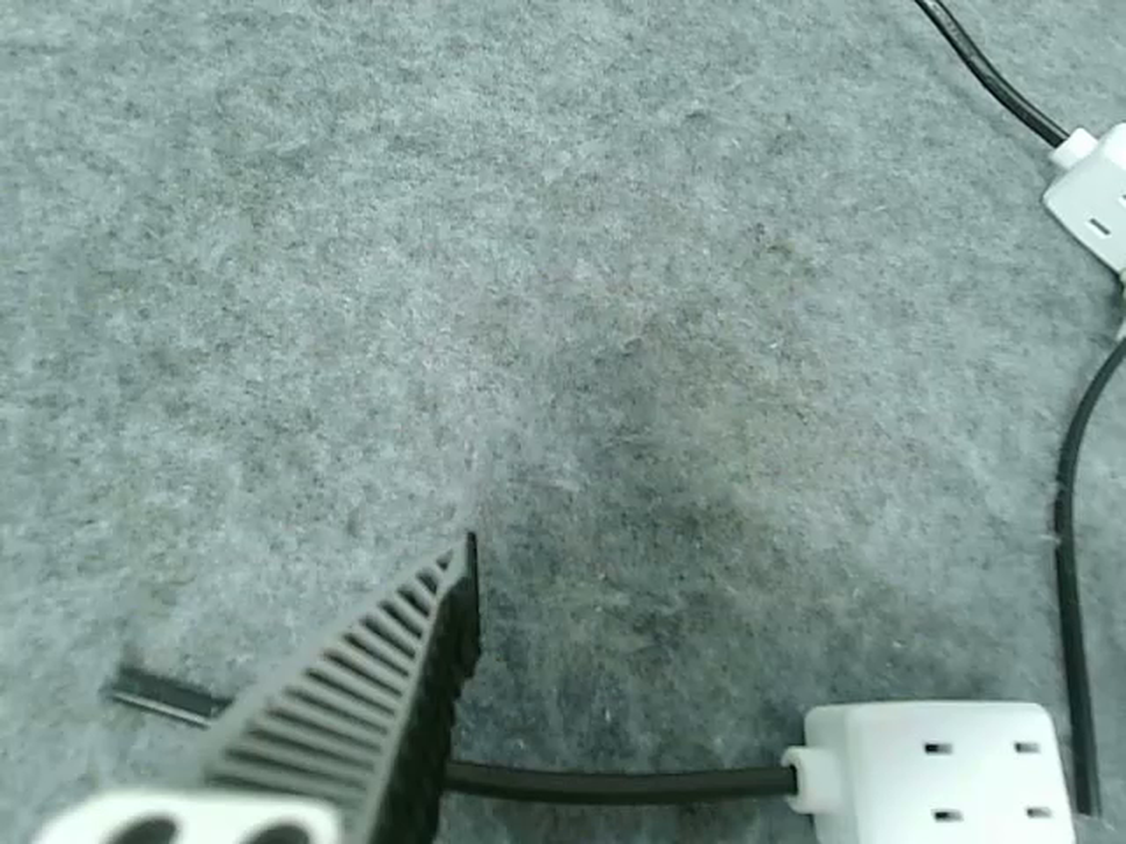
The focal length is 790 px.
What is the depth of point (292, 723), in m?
0.081
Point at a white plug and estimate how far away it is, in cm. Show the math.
Location: (928, 772)
Opposite edges: (797, 772), (1061, 772)
Apparent size = 1061 − 797 = 264 px
Physical size ≈ 5.3 cm
Depth = focal length × physical size ÷ apparent size = 790 × 5.3 ÷ 264 = 15.9 cm
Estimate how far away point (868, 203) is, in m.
0.231
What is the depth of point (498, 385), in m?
0.180
